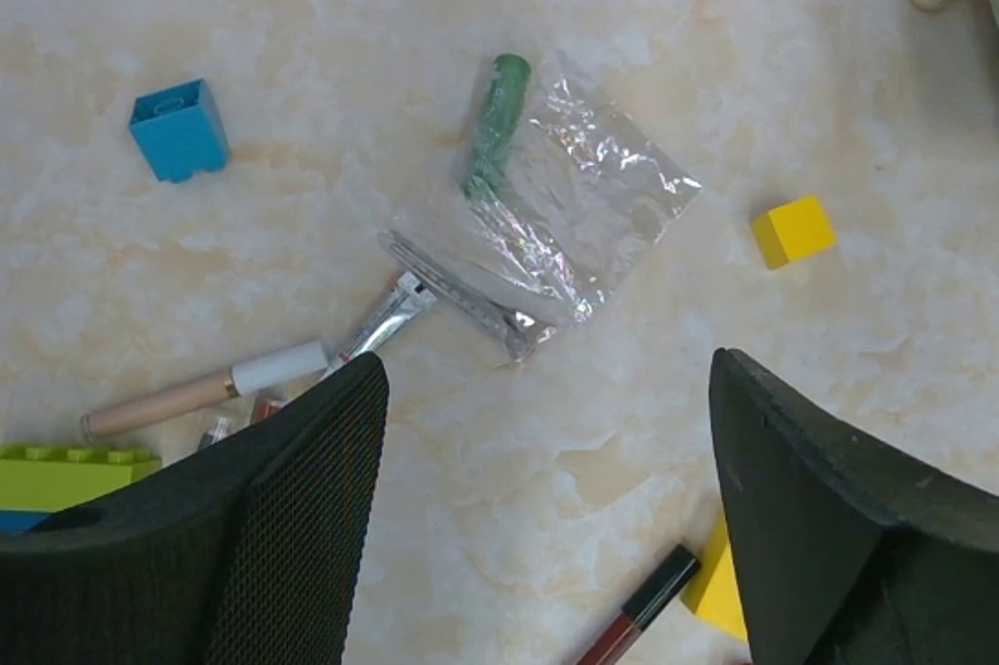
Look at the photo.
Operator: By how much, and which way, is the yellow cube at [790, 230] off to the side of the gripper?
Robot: Right: 10.9 centimeters.
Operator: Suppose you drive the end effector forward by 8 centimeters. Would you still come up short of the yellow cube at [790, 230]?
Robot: Yes.
